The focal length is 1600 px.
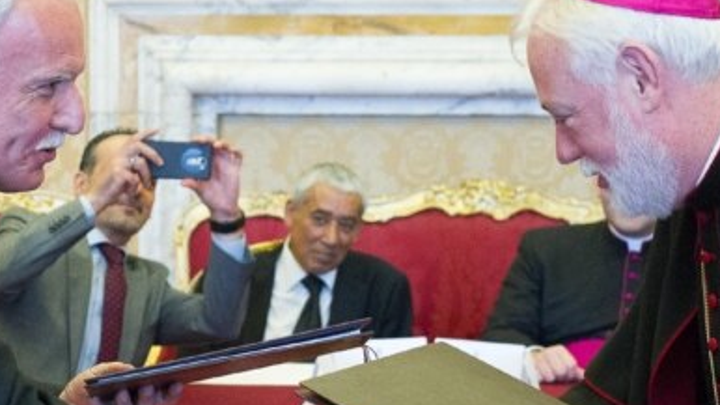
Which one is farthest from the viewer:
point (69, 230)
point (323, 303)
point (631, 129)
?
point (323, 303)

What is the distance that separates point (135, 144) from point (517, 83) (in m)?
2.00

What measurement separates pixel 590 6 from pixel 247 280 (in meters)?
2.09

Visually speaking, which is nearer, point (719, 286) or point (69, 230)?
point (719, 286)

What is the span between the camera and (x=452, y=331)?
208 inches

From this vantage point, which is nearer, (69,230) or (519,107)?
(69,230)

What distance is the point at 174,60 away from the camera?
230 inches

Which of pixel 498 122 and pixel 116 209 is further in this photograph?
pixel 498 122

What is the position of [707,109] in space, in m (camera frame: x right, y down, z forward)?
(0.49, -0.13, 2.29)

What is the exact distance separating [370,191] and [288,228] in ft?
2.80

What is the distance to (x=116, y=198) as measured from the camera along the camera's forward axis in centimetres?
405

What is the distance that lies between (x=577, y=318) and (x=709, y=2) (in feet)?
9.02

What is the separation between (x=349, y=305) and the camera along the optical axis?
495 centimetres

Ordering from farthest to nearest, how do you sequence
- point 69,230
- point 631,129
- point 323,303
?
point 323,303
point 69,230
point 631,129

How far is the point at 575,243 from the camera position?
5.10m

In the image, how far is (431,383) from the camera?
238 cm

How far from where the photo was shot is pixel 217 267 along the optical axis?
13.9 feet

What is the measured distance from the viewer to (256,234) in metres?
5.23

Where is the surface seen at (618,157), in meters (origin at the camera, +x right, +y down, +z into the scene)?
(0.37, -0.06, 2.32)

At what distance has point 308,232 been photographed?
5009mm

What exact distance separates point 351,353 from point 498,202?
1973 millimetres

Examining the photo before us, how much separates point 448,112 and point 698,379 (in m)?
3.37

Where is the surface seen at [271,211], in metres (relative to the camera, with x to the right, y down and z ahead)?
(-0.29, 0.03, 5.29)
